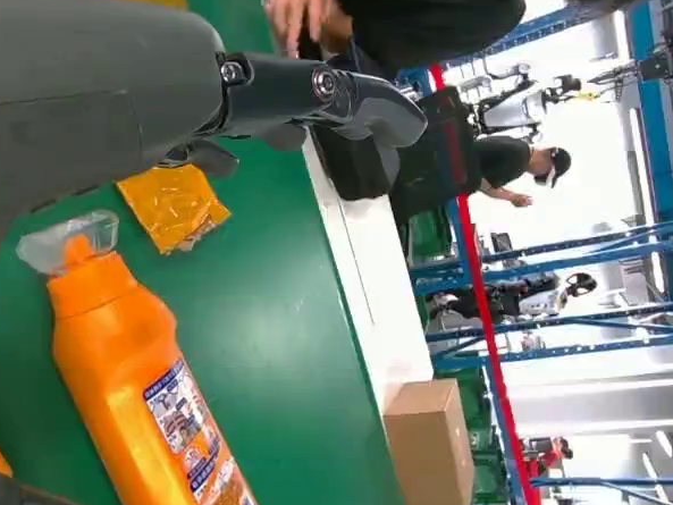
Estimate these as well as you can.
- does the spot at pixel 74,344 sit further than 8 in away from the lens
[1] Yes [2] No
- [1] Yes
- If I'm looking through this camera, how far away is the spot at pixel 163,494?
[1] 11.8 in [2] 23.4 in
- [1] 11.8 in
- Tell which is farther away: the spot at pixel 94,355 or the spot at pixel 324,139.
[1] the spot at pixel 324,139 [2] the spot at pixel 94,355
- [1] the spot at pixel 324,139
- Give an estimate of the distance between the spot at pixel 74,344 and the spot at pixel 163,494.
[1] 6.3 in [2] 4.4 in [3] 3.0 in
- [2] 4.4 in
